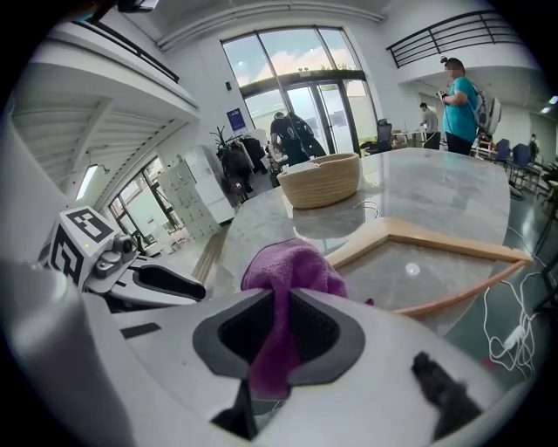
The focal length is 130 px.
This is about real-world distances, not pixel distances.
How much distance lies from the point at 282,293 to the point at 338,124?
4184 mm

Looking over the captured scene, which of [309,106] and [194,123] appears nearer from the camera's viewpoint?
[194,123]

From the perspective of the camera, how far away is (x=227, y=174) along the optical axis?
2.339 m

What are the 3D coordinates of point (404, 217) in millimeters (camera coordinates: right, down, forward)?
(212, -9, 180)

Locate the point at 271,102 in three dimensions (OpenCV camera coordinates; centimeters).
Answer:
(-24.8, -289.6, 251.1)

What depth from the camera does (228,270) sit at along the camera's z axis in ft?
0.747

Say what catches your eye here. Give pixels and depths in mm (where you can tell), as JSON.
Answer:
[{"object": "woven basket", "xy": [320, 179], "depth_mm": 267}, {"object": "marble table", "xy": [436, 189]}, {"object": "coat rack", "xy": [233, 161], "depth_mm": 2148}, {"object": "cloth", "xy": [292, 263], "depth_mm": 109}]

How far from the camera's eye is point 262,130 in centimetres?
251.1

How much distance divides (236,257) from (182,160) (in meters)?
3.152

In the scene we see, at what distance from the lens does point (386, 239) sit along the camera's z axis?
0.514 ft

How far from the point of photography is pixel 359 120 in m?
2.835

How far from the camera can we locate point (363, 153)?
319.8cm

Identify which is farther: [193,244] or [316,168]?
[193,244]

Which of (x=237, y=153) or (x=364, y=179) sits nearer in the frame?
(x=364, y=179)

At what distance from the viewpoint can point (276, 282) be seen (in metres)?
0.100

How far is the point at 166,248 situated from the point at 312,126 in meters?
5.257

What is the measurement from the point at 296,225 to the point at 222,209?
111.38 inches

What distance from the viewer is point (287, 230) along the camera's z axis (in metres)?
0.273
